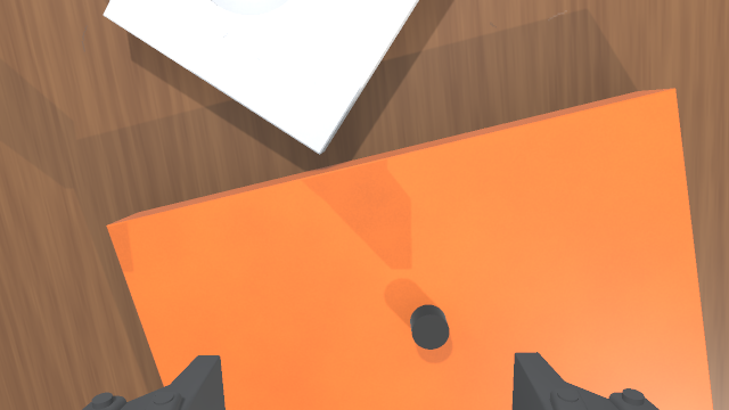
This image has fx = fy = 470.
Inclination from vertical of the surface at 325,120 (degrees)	90
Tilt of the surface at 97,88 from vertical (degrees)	90
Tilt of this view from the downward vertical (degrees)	11
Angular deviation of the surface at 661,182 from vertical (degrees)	90
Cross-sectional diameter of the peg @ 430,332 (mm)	13
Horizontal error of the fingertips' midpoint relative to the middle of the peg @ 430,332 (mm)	22
